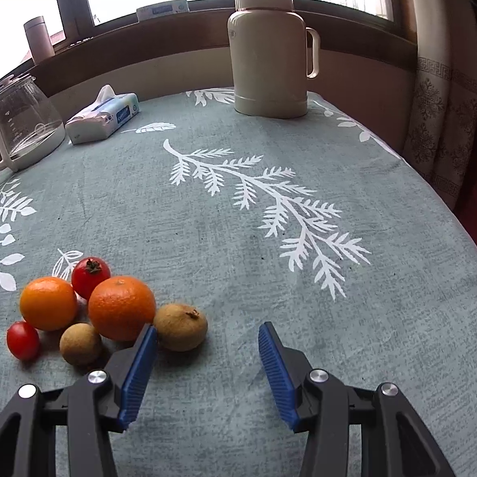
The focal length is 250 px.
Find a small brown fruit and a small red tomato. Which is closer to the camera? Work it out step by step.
Small brown fruit: pixel (182, 327), depth ≈ 12.1 cm
Small red tomato: pixel (90, 272), depth ≈ 14.7 cm
Depths: 12.1 < 14.7
Answer: small brown fruit
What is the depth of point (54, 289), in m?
0.138
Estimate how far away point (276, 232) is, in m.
0.177
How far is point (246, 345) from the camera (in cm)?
12.8
